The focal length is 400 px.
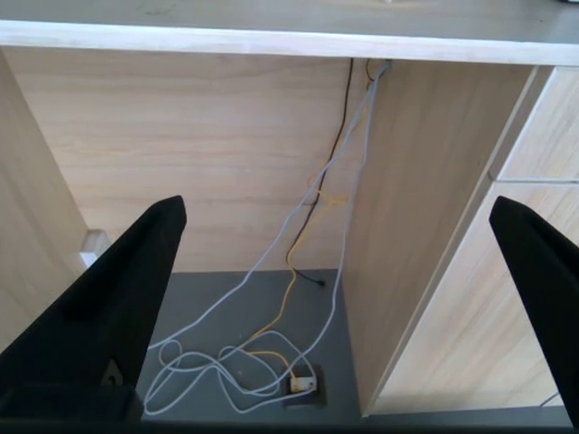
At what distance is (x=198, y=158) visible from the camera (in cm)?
97.9

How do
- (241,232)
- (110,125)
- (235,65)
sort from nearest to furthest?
(235,65) < (110,125) < (241,232)

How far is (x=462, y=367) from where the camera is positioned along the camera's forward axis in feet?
2.459

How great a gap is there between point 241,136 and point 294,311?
535mm

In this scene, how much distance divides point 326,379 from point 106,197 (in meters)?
0.738

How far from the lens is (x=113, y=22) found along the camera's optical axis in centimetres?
30.5

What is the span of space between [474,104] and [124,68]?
0.669 meters

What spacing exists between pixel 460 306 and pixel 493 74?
0.341 m

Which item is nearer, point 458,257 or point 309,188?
point 458,257

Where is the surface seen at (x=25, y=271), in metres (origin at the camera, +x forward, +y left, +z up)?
(0.859, 0.532, -0.112)

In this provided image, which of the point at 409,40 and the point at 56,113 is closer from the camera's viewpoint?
the point at 409,40

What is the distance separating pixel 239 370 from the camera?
42.65 inches

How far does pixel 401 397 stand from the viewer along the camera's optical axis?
84.4cm

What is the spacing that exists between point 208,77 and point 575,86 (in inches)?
26.14

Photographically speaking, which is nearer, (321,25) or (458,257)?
(321,25)

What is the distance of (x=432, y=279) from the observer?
56.5 cm

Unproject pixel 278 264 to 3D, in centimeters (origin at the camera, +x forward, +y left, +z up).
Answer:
(126.1, 3.1, -15.2)

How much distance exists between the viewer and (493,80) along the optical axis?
16.01 inches

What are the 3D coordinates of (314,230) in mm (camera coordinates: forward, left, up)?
(1153, -73, -44)

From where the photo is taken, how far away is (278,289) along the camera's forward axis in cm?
122.8

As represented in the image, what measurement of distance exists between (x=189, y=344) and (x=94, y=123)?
2.002 ft

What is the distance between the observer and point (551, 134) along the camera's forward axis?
1.224 feet

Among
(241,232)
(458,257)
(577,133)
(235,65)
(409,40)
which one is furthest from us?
(241,232)
